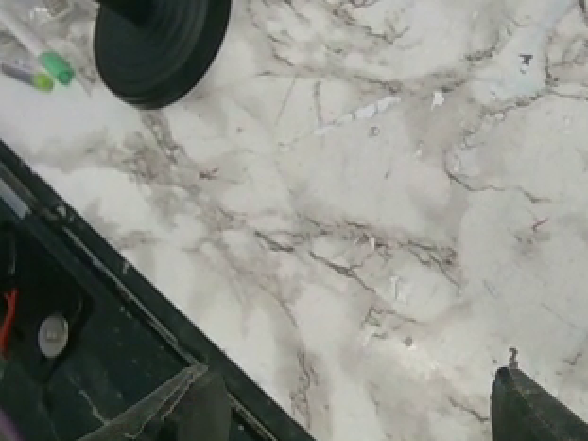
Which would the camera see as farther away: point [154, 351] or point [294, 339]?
Point [154, 351]

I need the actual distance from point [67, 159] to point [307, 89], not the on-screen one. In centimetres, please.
About 21.1 cm

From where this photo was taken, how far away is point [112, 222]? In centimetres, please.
About 50.1 cm

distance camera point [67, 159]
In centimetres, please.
About 54.5 cm

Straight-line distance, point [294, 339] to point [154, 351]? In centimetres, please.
About 10.8 cm

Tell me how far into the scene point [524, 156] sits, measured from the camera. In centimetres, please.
About 32.8 cm

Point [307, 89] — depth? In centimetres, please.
About 41.8 cm

